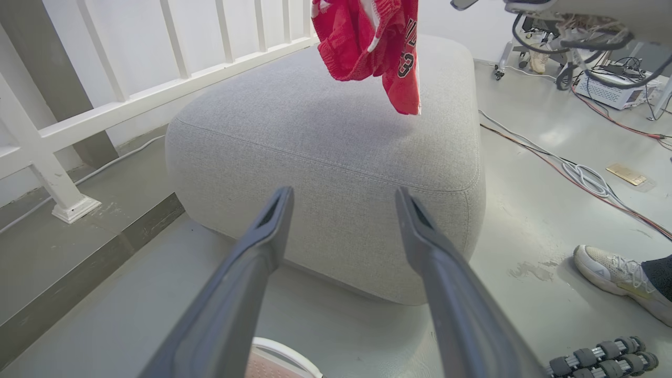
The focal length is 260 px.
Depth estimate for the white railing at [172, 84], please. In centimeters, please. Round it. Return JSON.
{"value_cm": 67}
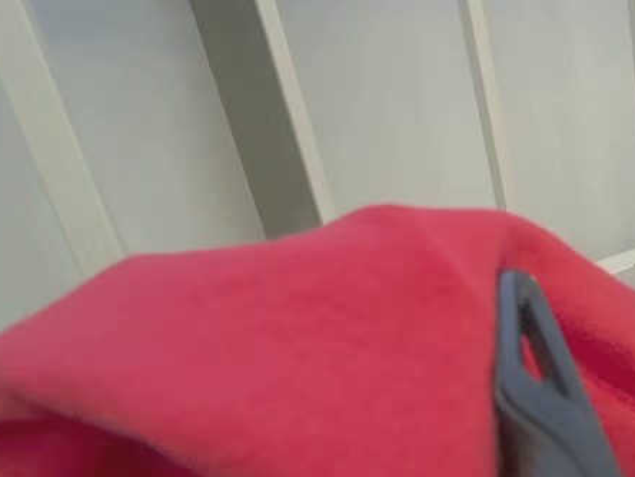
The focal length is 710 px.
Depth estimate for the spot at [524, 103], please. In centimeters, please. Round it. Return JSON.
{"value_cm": 85}
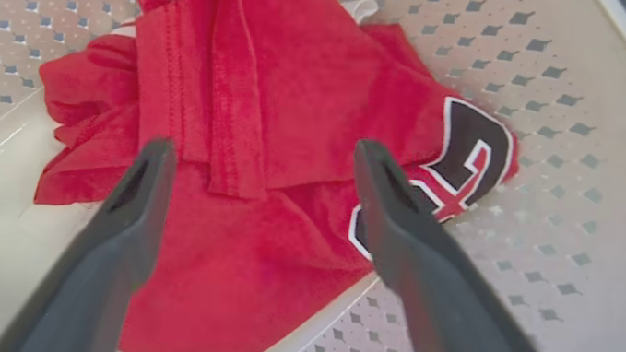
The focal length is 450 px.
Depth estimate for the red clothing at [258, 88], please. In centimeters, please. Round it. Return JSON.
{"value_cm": 16}
